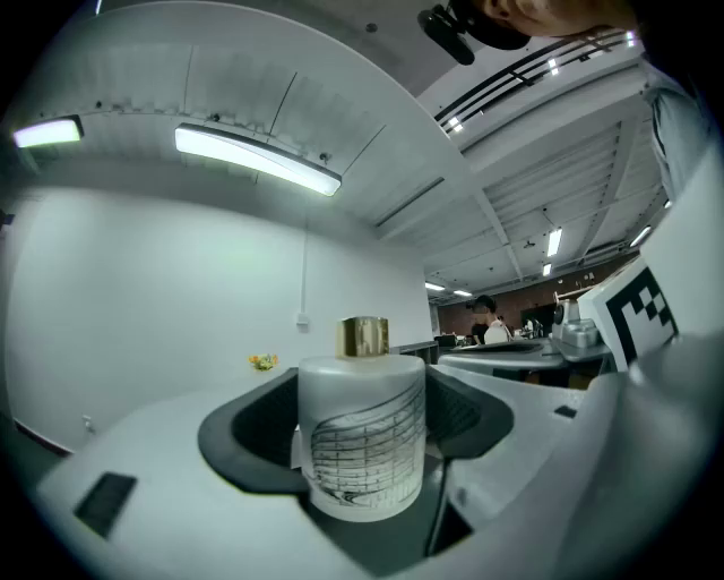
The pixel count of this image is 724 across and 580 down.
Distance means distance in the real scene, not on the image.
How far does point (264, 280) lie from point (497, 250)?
391.1 centimetres

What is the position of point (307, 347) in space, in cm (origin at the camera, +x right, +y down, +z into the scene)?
(-43.3, 45.3, 125.1)

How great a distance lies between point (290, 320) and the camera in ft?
4.02

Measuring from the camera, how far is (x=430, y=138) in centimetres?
89.3

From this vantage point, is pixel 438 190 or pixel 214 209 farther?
pixel 438 190

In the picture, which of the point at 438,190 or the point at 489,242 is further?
the point at 489,242

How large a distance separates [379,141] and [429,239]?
1.80 m

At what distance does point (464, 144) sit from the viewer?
3.543 feet

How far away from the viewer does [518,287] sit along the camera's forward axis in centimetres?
419.5

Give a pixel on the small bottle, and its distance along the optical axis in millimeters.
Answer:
[362,436], 69 millimeters

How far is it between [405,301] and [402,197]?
1268mm

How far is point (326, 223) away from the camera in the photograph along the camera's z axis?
1672 mm

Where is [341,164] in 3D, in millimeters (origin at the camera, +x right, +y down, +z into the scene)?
(-189, -1069, 1277)

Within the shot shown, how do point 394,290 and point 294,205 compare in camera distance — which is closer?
point 294,205

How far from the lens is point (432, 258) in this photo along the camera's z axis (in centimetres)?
323.3

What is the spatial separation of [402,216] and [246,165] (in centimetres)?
159.0

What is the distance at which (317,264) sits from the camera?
4.904 ft

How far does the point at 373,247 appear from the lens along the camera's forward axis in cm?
205.5
